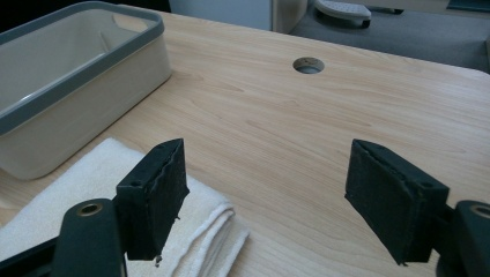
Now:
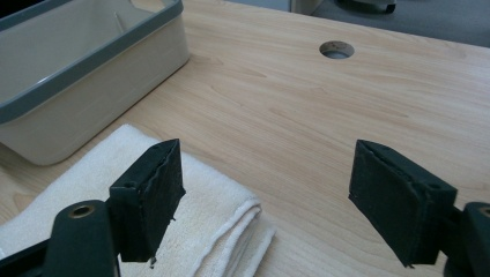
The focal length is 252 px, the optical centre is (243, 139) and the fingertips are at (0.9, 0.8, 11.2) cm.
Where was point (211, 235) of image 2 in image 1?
[188, 237]
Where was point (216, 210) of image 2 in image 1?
[193, 214]
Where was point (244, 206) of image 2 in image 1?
[218, 209]
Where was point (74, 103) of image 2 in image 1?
[59, 119]
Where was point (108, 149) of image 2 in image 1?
[92, 161]
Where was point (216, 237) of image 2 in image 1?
[193, 238]
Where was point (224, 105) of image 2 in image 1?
[204, 118]
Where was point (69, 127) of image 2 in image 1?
[54, 142]
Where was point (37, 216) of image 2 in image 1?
[23, 226]
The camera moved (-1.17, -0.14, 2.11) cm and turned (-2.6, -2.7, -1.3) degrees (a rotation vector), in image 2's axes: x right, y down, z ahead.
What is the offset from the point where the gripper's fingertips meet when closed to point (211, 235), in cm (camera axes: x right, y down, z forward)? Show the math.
Match in image 1: (188, 237)
Lens distortion: small
Without the rotation = (188, 237) rotated by (2.6, 2.7, 1.3) degrees = (199, 222)
Shift in y = 222 - 235 = -13 px
Pixels from centre = 222 - 139 = 83 px
Depth = (focal length * move down - pixels from centre * move ahead) / shift = (252 * (-0.14) - 83 * 2.11) / (-13) = (-35.28 - 175.13) / (-13) = -210.41 / (-13) = 16.2 cm
Right of the camera = (x - centre x) * depth / focal length = (211 - 243) * 16.2 / 252 = -2.1 cm
Down from the camera = (y - centre y) * depth / focal length = (235 - 139) * 16.2 / 252 = 6.2 cm
Offset = (right, down, depth) - fingertips = (-2.1, 6.2, 16.2) - (0.9, 0.8, 11.2) = (-3.0, 5.4, 5.0) cm
Between the fingers? no
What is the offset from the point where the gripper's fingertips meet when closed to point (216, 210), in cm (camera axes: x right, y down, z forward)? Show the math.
Match in image 1: (193, 214)
Lens distortion: small
Without the rotation = (193, 214) rotated by (2.6, 2.7, 1.3) degrees = (204, 200)
Shift in x = 204 - 216 = -12 px
Pixels from centre = 204 - 243 = -39 px
Depth = (focal length * move right - pixels from centre * move ahead) / shift = (252 * (-1.17) - (-39) * 2.11) / (-12) = (-294.84 - (-82.29)) / (-12) = -212.55 / (-12) = 17.7 cm
Right of the camera = (x - centre x) * depth / focal length = (216 - 243) * 17.7 / 252 = -1.9 cm
Down from the camera = (y - centre y) * depth / focal length = (210 - 139) * 17.7 / 252 = 5.0 cm
Offset = (right, down, depth) - fingertips = (-1.9, 5.0, 17.7) - (0.9, 0.8, 11.2) = (-2.8, 4.2, 6.5) cm
Between the fingers? no
